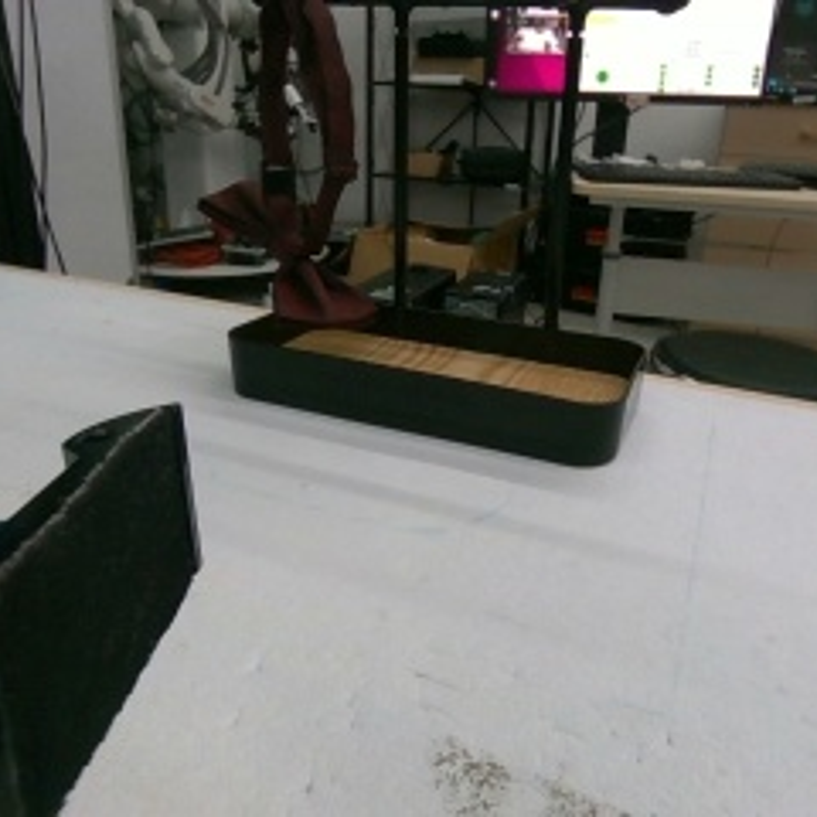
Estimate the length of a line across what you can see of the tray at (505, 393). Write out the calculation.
Real span ≈ 18.9 cm
Edges: (234, 350), (632, 407)
Span in pixels = √((632 - 234)² + (407 - 350)²) = 402 px
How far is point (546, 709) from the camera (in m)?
0.190
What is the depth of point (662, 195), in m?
1.308
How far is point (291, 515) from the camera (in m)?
0.272
